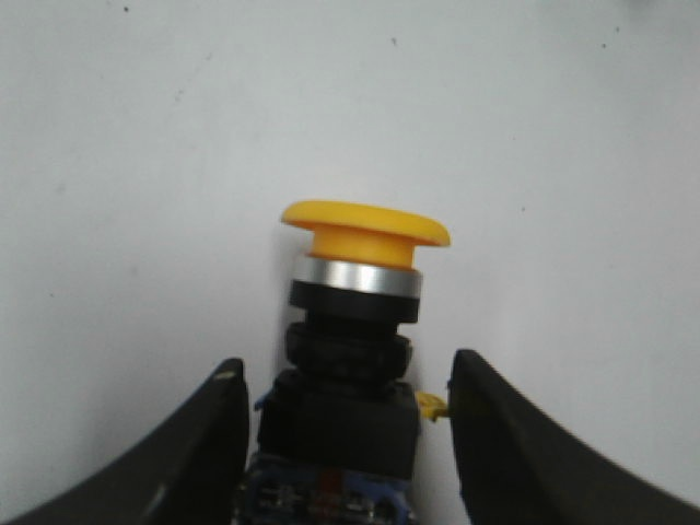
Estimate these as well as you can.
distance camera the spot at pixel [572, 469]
I'd say 7.2 cm.
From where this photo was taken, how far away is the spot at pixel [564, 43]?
Estimated at 16.0 cm.
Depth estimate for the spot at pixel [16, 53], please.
12.9 cm from the camera.
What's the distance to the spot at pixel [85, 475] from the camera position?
Around 13.3 cm.
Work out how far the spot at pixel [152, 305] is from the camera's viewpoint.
13.6 cm from the camera.
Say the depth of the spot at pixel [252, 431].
Close to 13.0 cm.
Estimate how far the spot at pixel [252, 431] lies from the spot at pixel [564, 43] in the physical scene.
Close to 13.9 cm.
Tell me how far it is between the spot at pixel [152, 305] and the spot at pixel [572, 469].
The distance is about 10.3 cm.
